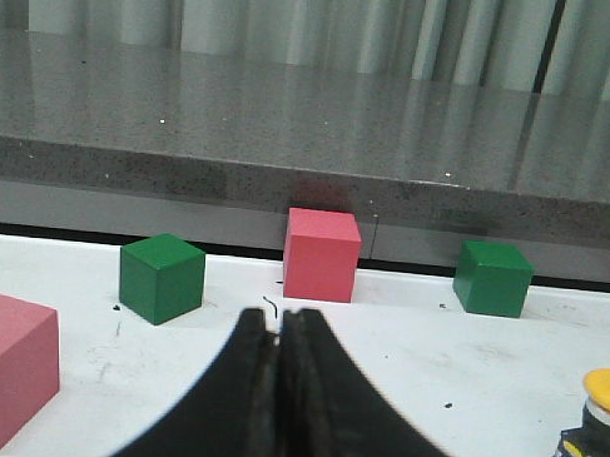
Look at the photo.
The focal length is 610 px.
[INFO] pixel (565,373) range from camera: 47.9 centimeters
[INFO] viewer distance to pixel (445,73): 118.5 centimeters
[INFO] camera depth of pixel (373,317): 51.7 centimeters
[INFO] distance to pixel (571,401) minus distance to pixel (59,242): -11.6 centimeters
